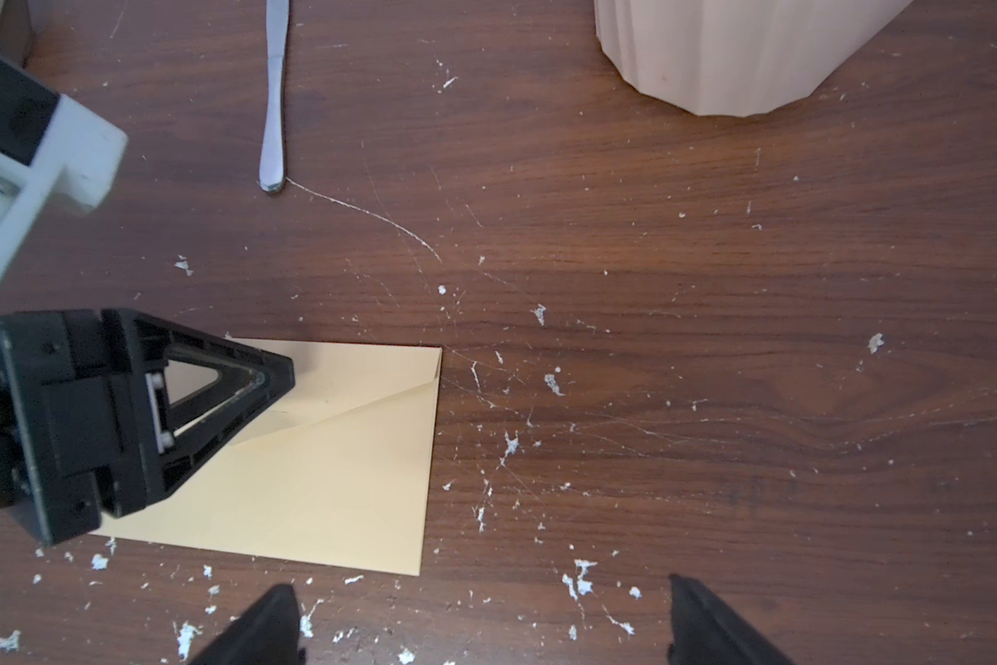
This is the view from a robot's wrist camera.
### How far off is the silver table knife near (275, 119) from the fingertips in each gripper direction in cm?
14.6 cm to the left, 10.2 cm up, 30.8 cm forward.

